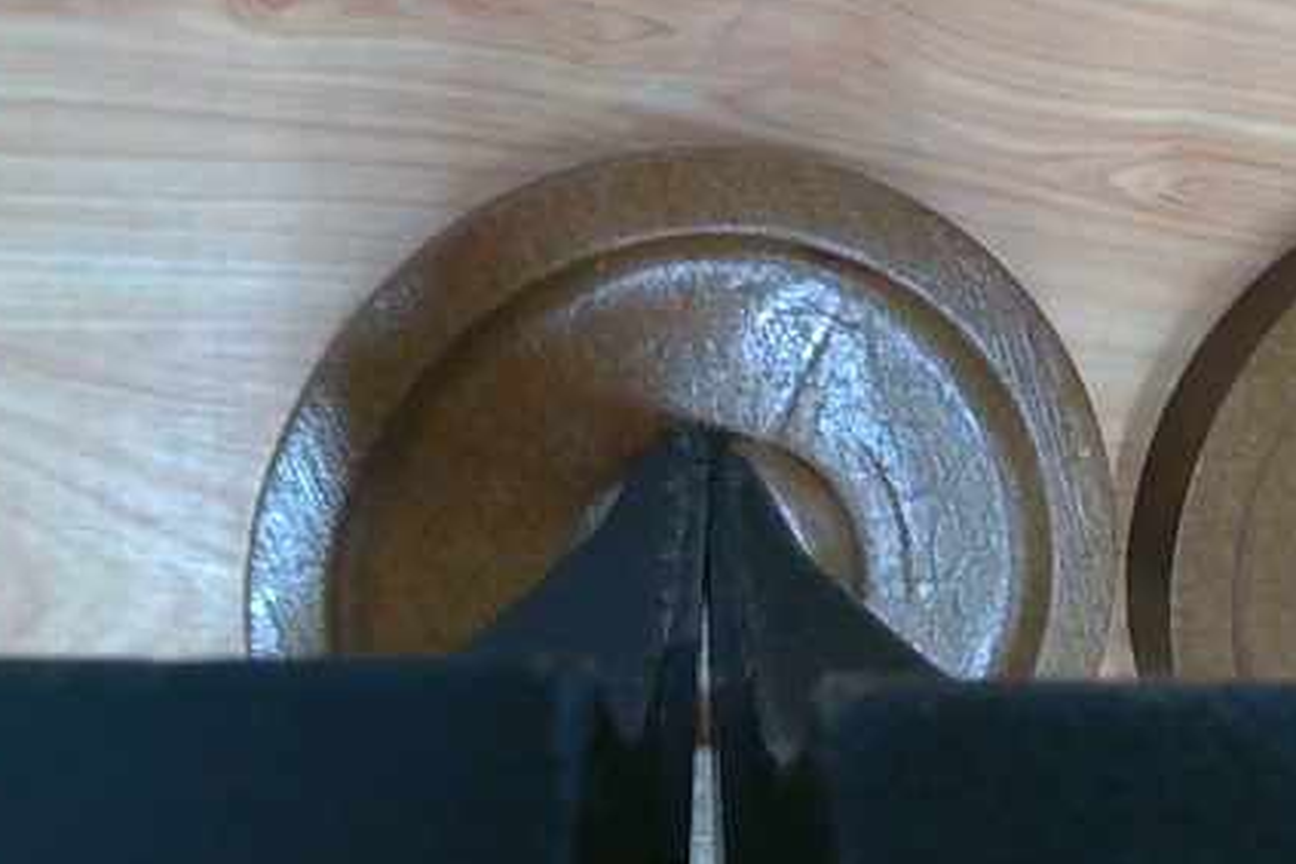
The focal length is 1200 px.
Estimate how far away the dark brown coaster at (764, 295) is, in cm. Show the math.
Physical size ≈ 9.8 cm
Edges: (304, 396), (1091, 419)
Size in pixels = sqrt((1091 - 304)^2 + (419 - 396)^2) = 787 px
Depth = focal length * physical size / size in pixels = 1200 * 9.8 / 787 = 14.9 cm
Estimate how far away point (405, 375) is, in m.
0.138
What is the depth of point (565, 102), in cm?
14.6
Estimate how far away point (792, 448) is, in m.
0.150
